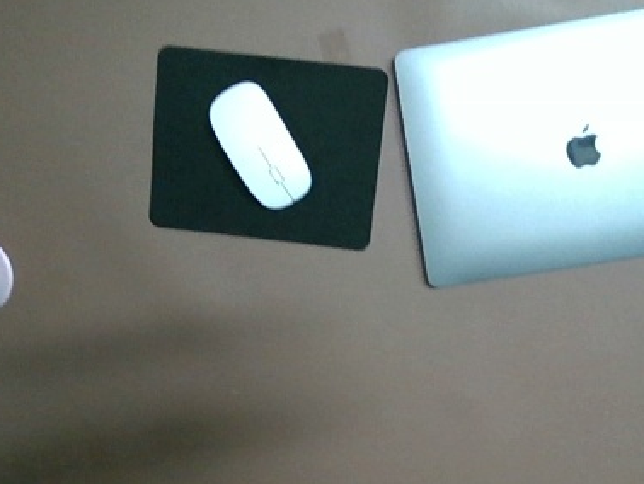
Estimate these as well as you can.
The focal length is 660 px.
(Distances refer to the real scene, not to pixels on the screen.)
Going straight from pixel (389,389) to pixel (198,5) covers 38.9 cm.
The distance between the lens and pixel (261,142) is 59.1 cm.
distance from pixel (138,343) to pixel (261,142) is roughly 23.0 cm
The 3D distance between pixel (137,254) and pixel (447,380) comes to 31.9 cm.
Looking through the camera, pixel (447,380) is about 62.1 cm away.
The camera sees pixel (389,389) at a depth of 62.8 cm.
